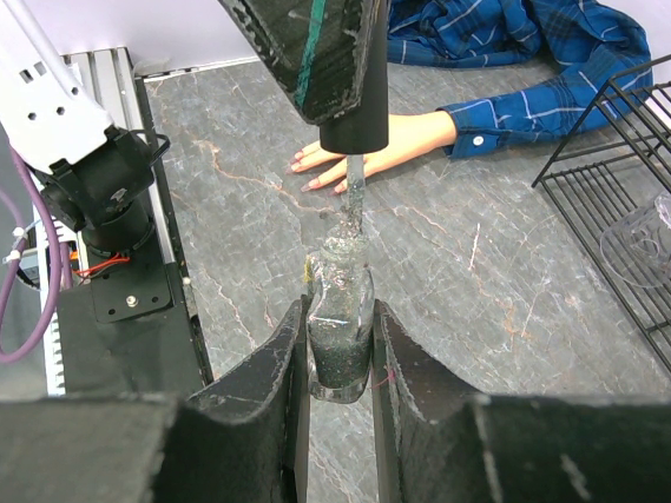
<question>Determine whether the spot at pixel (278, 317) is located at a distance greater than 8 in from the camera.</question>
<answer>yes</answer>
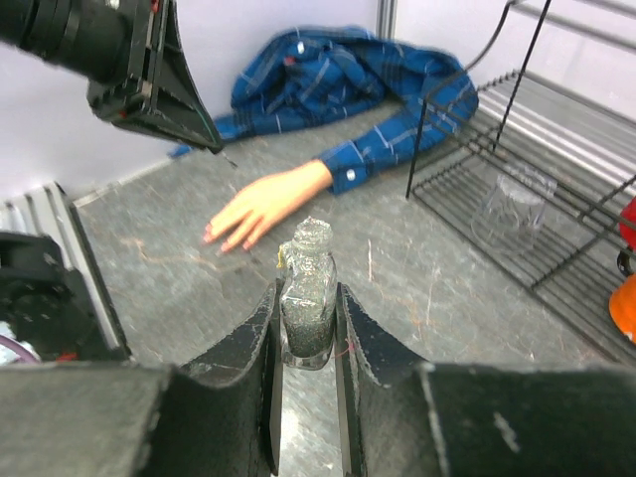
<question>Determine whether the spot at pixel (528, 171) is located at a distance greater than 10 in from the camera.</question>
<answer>yes</answer>
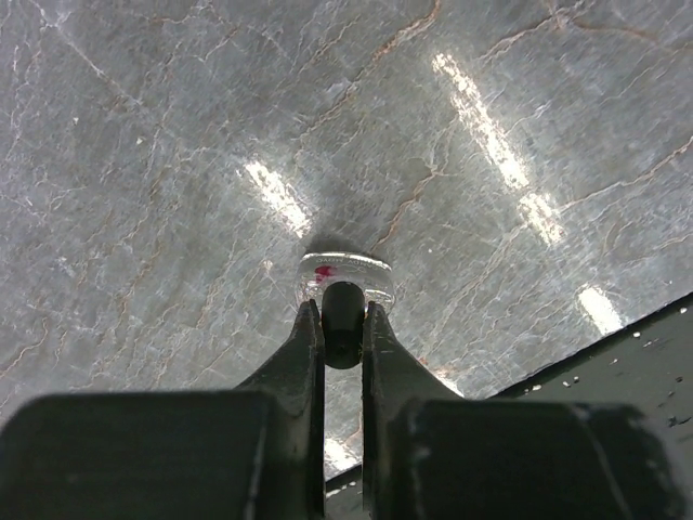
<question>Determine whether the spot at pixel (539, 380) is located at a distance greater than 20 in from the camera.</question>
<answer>no</answer>
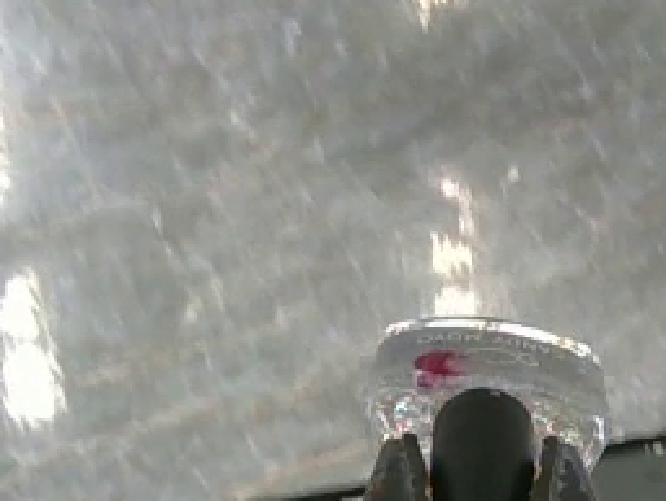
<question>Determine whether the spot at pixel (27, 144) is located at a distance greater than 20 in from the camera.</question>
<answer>no</answer>
